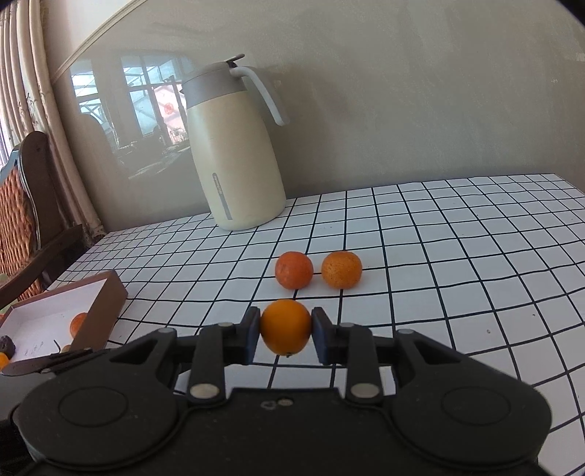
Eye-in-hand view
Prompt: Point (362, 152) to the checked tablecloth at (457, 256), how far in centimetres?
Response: 28.1 centimeters

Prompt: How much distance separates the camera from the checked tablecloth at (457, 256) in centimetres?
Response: 25.0 centimeters

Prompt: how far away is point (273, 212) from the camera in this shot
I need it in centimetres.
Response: 43.7 centimeters

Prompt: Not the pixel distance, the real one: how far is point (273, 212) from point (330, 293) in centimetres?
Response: 21.3 centimeters

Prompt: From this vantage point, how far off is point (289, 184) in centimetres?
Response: 52.2 centimeters

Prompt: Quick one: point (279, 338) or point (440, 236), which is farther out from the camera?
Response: point (440, 236)

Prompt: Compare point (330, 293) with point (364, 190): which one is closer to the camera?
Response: point (330, 293)

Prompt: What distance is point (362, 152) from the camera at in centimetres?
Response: 45.9 centimeters

